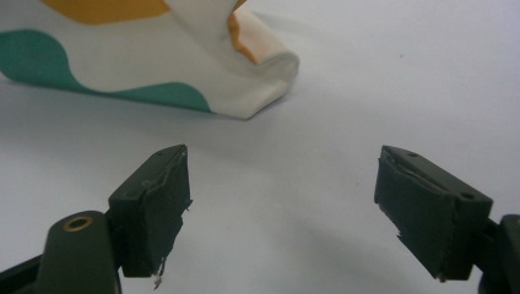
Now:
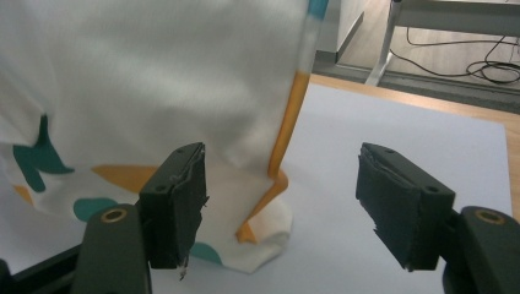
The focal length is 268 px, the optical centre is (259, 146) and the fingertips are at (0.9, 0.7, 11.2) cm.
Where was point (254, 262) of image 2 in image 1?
[251, 105]
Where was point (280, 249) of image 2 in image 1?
[286, 86]
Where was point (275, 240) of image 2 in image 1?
[279, 74]
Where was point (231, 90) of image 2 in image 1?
out of view
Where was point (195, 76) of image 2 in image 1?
out of view
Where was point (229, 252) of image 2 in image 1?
[218, 95]
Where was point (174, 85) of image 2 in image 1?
out of view
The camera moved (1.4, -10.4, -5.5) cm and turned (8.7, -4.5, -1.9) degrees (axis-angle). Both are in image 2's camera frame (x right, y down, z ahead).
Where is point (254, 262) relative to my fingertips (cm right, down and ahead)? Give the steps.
Match in image 1: (251, 105)
Lens distortion: small
Corrected for the turn = (251, 105) rotated by (-8.7, 4.5, 1.9) degrees = (273, 146)
Shift in y = 146 - 262 = -116 px
Pixels from centre = 146 - 146 = 0 px
Depth = (focal length * move down - pixels from centre * move ahead) / shift = (268 * (-10.4) - 0 * (-5.5)) / (-116) = (-2787.2 - 0) / (-116) = -2787.2 / (-116) = 24.0 cm
Right of the camera = (x - centre x) * depth / focal length = (254 - 259) * 24.0 / 268 = -0.4 cm
Down from the camera = (y - centre y) * depth / focal length = (262 - 146) * 24.0 / 268 = 10.4 cm
Offset = (right, down, depth) - fingertips = (-0.4, 10.4, 24.0) - (0.9, 0.7, 11.2) = (-1.3, 9.7, 12.8) cm
Would the fingertips close on that exact spot? no
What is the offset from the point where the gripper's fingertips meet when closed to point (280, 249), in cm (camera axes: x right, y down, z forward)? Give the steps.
Match in image 1: (286, 86)
Lens distortion: small
Corrected for the turn = (286, 86) rotated by (-8.7, 4.5, 1.9) degrees = (308, 128)
Shift in y = 128 - 249 = -121 px
Pixels from centre = 128 - 146 = -18 px
Depth = (focal length * move down - pixels from centre * move ahead) / shift = (268 * (-10.4) - (-18) * (-5.5)) / (-121) = (-2787.2 - 99) / (-121) = -2886.2 / (-121) = 23.9 cm
Right of the camera = (x - centre x) * depth / focal length = (280 - 259) * 23.9 / 268 = 1.9 cm
Down from the camera = (y - centre y) * depth / focal length = (249 - 146) * 23.9 / 268 = 9.2 cm
Offset = (right, down, depth) - fingertips = (1.9, 9.2, 23.9) - (0.9, 0.7, 11.2) = (1.0, 8.5, 12.7) cm
Would the fingertips close on that exact spot? no
